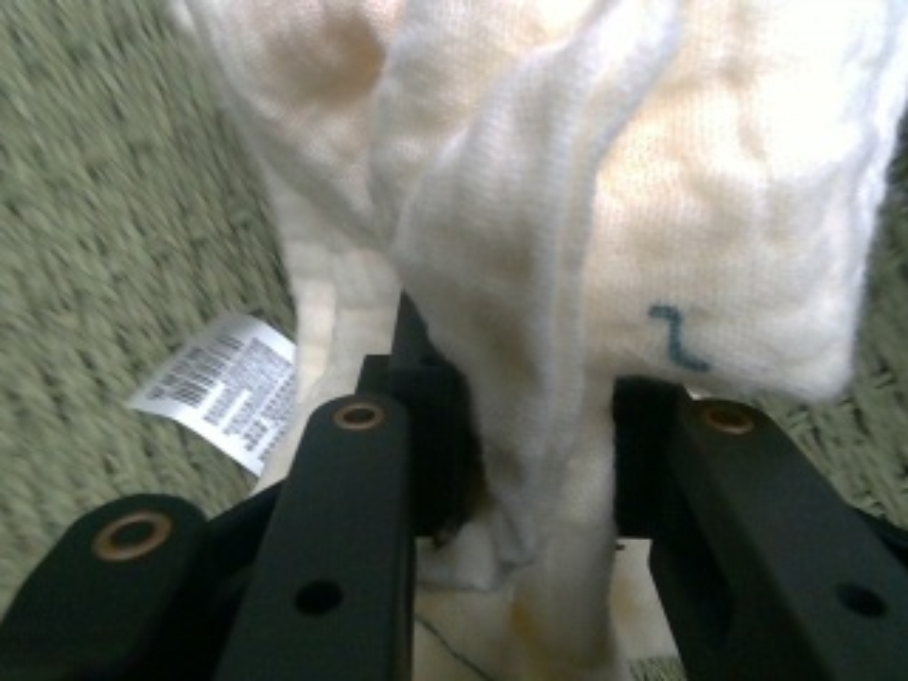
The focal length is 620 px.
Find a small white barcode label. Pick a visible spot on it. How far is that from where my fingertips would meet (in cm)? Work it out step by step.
Where the fingertips would meet: at (523, 351), depth: about 11.2 cm
Small white barcode label: at (219, 387), depth: about 14.2 cm
Forward = object depth - fingertip depth = 14.2 - 11.2 = 3.0 cm
Right of the fingertips: about -6.7 cm
Down from the fingertips: about 0.9 cm
Straight-line distance = sqrt(forward^2 + right^2 + down^2) = sqrt(3.0^2 + (-6.7)^2 + 0.9^2) = 7.4 cm
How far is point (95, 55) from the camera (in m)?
0.141
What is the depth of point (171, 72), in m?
0.143
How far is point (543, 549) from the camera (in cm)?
8.6
